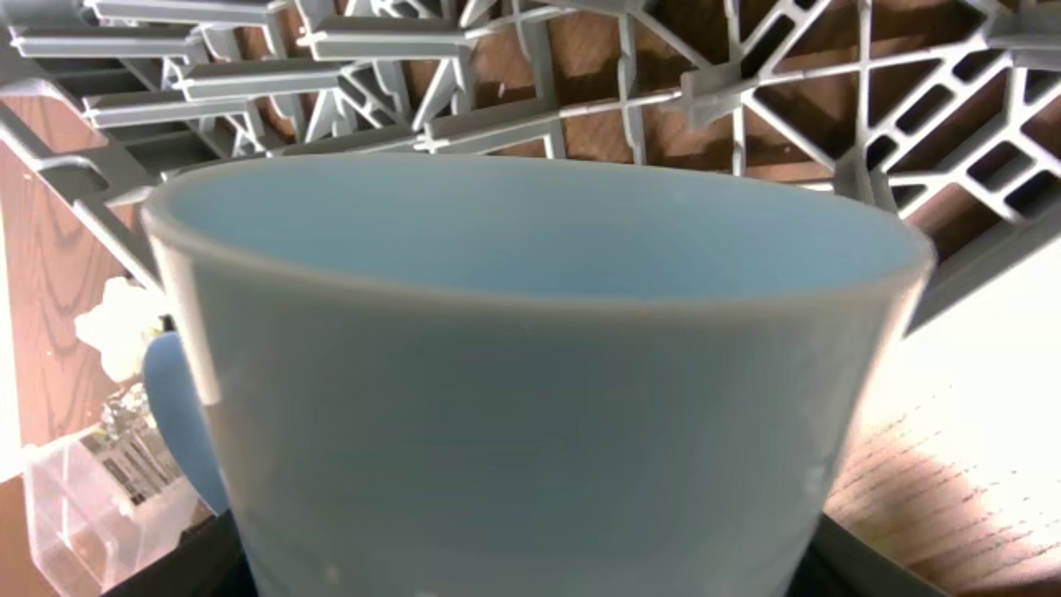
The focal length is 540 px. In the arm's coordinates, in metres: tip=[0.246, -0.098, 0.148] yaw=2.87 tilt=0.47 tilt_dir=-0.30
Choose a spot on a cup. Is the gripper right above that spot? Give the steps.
Cup: at (561, 365)
Going straight down, the gripper lands at: (699, 243)
Offset right in the picture ~ 0.020 m, ignoring height (the point only appears left of the landing spot because of the viewpoint)
Offset up in the picture ~ 0.049 m, ignoring height (the point only appears below the landing spot because of the viewpoint)
Picture right, in the arm's axes = (cos(yaw), sin(yaw)) = (cos(2.87), sin(2.87)) = (-0.963, 0.268)
Picture up, in the arm's axes = (-sin(yaw), cos(yaw)) = (-0.268, -0.963)
Move = offset right * picture right + offset up * picture up = 0.020 * (-0.963, 0.268) + 0.049 * (-0.268, -0.963) = (-0.032, -0.042) m
Goal = tip + move = (0.246, -0.098) + (-0.032, -0.042) = (0.214, -0.140) m
Distance to move = sqrt((-0.032)**2 + (-0.042)**2) = 0.053 m
Lined up (within 0.02 m)? 0.053 >= 0.02, so no
